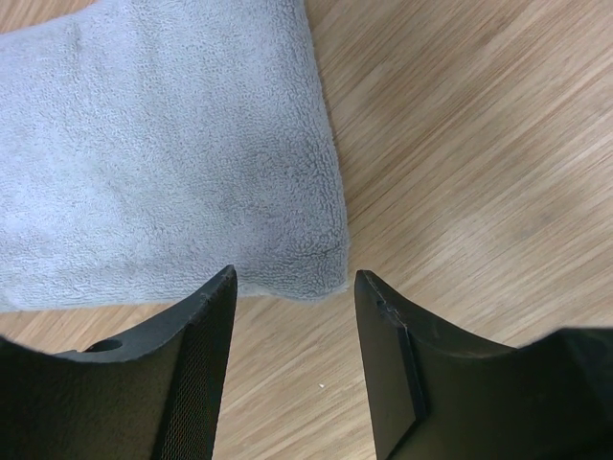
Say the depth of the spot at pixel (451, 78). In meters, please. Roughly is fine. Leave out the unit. 0.14
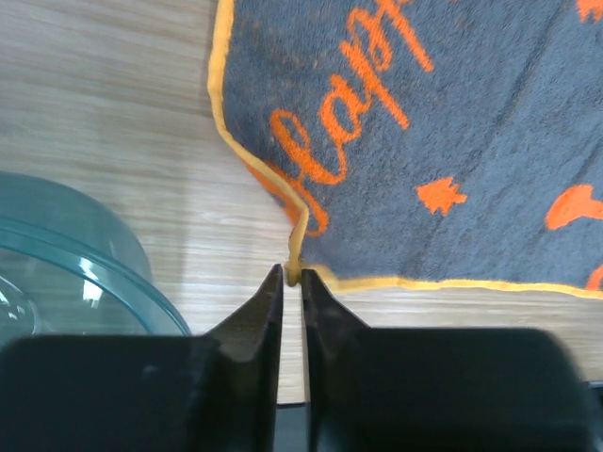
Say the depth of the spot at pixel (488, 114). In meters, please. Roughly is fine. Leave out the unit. 0.20
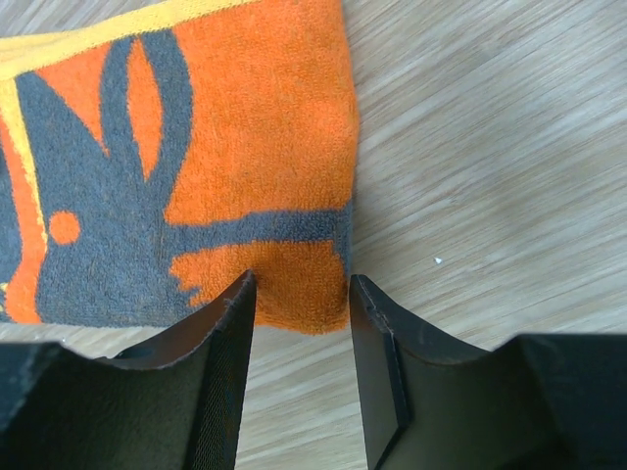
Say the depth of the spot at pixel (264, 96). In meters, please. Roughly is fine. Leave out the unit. 0.14
